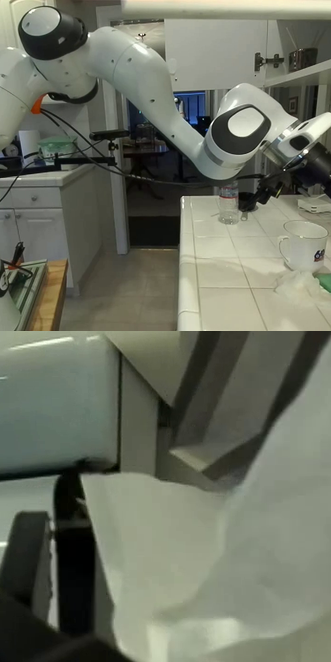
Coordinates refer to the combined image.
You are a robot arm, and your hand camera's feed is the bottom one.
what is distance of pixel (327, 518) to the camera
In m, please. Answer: about 0.168 metres
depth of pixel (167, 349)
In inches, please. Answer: about 17.2 inches
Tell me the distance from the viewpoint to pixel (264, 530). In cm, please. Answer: about 16.7 centimetres
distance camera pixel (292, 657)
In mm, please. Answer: about 444 millimetres
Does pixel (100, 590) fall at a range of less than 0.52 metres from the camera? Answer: yep
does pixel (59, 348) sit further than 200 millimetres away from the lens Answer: yep
